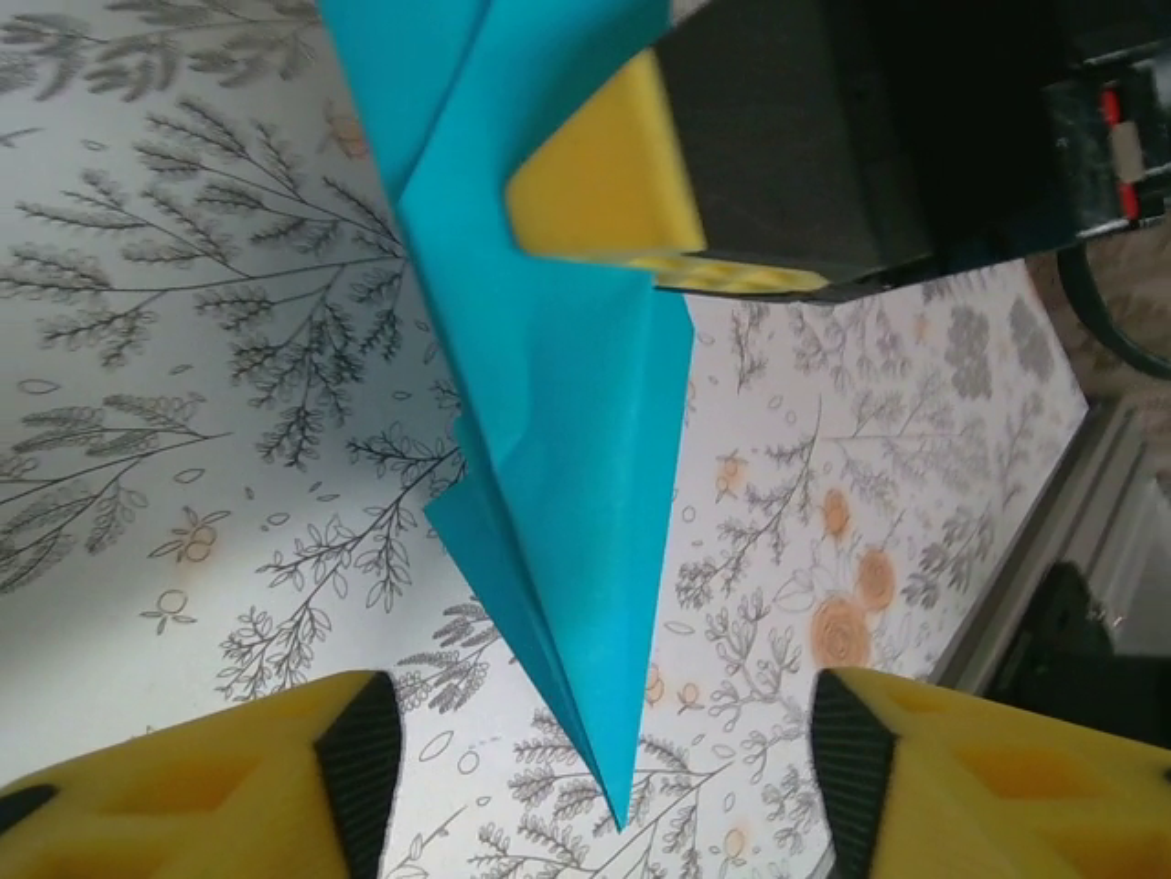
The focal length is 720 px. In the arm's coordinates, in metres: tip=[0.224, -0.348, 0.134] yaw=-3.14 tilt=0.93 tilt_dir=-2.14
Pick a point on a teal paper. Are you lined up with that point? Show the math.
Teal paper: at (571, 356)
Spot straight below the gripper: (336, 679)
Error right in the image ≈ 0.015 m
Error up in the image ≈ 0.063 m
Image right, in the arm's axes = (cos(yaw), sin(yaw)) = (cos(-3.14), sin(-3.14)) = (-1.000, -0.002)
Image up, in the arm's axes = (-sin(yaw), cos(yaw)) = (0.002, -1.000)
Move = error right × image right + error up × image up = 0.015 × (-1.000, -0.002) + 0.063 × (0.002, -1.000) = (-0.015, -0.063) m
Target = tip + move = (0.224, -0.348) + (-0.015, -0.063) = (0.209, -0.411) m
Distance to move = √((-0.015)² + (-0.063)²) = 0.065 m
Lined up (within 0.02 m)? 0.065 ≥ 0.02, so no
